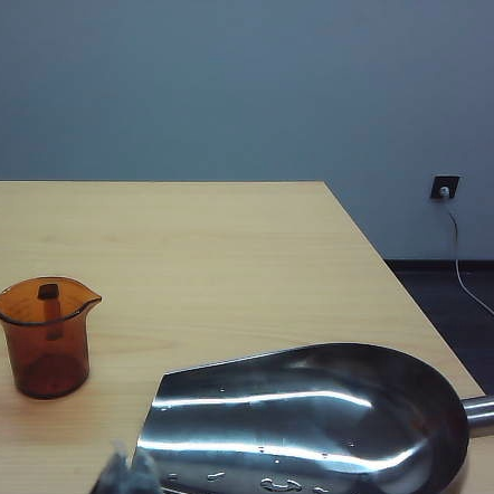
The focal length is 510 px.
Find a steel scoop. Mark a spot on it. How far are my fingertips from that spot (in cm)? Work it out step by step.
Where the fingertips would meet: pixel (131, 464), depth ~ 9.6 cm
Steel scoop: pixel (306, 430), depth ~ 27.8 cm
Forward = object depth - fingertip depth = 27.8 - 9.6 = 18.2 cm
Right of the fingertips ~ 7.9 cm
Down from the fingertips ~ 5.3 cm
Distance = sqrt(forward**2 + right**2 + down**2) = sqrt(18.2**2 + 7.9**2 + 5.3**2) = 20.5 cm
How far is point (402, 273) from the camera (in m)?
2.051
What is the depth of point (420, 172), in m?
1.849
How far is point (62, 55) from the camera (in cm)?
157.0
